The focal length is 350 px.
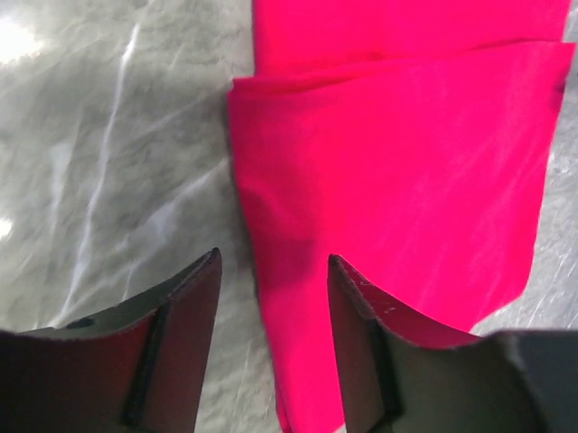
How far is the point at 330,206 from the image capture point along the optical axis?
0.180 meters

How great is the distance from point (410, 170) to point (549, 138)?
16.1 centimetres

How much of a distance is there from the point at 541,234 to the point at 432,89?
0.277 m

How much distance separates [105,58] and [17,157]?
0.147 feet

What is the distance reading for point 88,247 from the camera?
0.137 metres

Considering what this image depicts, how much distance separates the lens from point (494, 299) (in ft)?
1.021

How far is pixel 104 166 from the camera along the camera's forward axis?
0.132m

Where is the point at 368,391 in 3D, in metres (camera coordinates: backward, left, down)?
(-0.072, -0.017, 0.035)

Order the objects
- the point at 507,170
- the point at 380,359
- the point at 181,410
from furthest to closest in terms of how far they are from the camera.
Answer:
the point at 507,170 → the point at 181,410 → the point at 380,359

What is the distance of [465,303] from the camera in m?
0.288

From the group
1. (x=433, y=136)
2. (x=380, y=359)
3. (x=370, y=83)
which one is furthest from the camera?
(x=433, y=136)

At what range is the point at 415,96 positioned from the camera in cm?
18.9

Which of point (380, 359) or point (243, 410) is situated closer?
point (380, 359)

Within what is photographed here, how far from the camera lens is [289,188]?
16.6 cm

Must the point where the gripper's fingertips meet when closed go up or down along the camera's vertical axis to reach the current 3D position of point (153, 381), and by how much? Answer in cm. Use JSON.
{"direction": "down", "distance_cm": 1.8}

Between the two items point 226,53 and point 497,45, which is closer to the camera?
point 226,53

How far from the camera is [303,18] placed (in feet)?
0.503

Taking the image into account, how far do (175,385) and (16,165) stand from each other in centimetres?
9.1

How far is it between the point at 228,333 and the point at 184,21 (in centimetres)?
14.5

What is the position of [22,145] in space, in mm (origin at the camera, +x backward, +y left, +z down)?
(-117, 89, -25)

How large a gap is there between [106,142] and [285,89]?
7.5 centimetres

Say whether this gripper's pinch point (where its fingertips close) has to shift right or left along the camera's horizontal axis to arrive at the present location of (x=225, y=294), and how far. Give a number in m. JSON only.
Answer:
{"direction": "left", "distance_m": 0.025}

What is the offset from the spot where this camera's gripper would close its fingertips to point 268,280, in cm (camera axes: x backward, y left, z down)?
(-2.8, 0.4, 1.3)

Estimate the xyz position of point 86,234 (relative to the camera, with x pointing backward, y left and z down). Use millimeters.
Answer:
(-135, 78, 6)

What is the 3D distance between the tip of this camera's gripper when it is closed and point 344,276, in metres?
0.043

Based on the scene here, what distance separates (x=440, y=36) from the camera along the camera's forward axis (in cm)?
19.6

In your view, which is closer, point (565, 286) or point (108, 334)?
point (108, 334)
